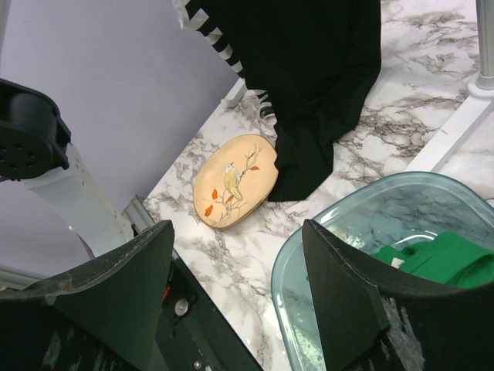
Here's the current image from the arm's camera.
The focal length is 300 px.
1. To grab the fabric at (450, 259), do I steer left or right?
right
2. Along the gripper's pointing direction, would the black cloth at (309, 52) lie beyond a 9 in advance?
Yep.
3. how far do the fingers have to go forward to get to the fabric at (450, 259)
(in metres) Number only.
0.039
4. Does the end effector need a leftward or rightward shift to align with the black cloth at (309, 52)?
right
